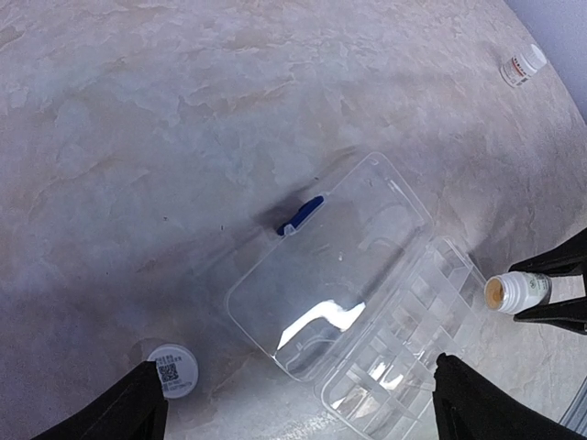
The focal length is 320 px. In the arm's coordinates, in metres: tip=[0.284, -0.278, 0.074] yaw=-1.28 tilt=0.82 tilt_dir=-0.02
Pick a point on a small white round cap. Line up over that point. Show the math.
Small white round cap: at (178, 371)
Where the gripper would land: (258, 358)
Error right in the picture ~ -0.040 m
Error up in the picture ~ -0.005 m
Picture right, in the arm's axes = (cos(yaw), sin(yaw)) = (cos(-1.28), sin(-1.28)) = (0.287, -0.958)
Picture up, in the arm's axes = (-sin(yaw), cos(yaw)) = (0.958, 0.287)
Move = error right * picture right + error up * picture up = -0.040 * (0.287, -0.958) + (-0.005) * (0.958, 0.287) = (-0.016, 0.037) m
Target = tip + move = (0.284, -0.278) + (-0.016, 0.037) = (0.268, -0.241) m
Length of the move = sqrt((-0.016)**2 + 0.037**2) = 0.040 m
Already lined up (within 0.02 m)? 0.040 >= 0.02, so no
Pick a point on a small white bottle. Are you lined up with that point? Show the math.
Small white bottle: at (523, 66)
Where the gripper would land: (258, 358)
Error right in the picture ~ 0.295 m
Error up in the picture ~ 0.275 m
Picture right, in the arm's axes = (cos(yaw), sin(yaw)) = (cos(-1.28), sin(-1.28)) = (0.287, -0.958)
Picture up, in the arm's axes = (-sin(yaw), cos(yaw)) = (0.958, 0.287)
Move = error right * picture right + error up * picture up = 0.295 * (0.287, -0.958) + 0.275 * (0.958, 0.287) = (0.348, -0.204) m
Target = tip + move = (0.284, -0.278) + (0.348, -0.204) = (0.632, -0.482) m
Length of the move = sqrt(0.348**2 + (-0.204)**2) = 0.403 m
Lined up (within 0.02 m)? 0.403 >= 0.02, so no
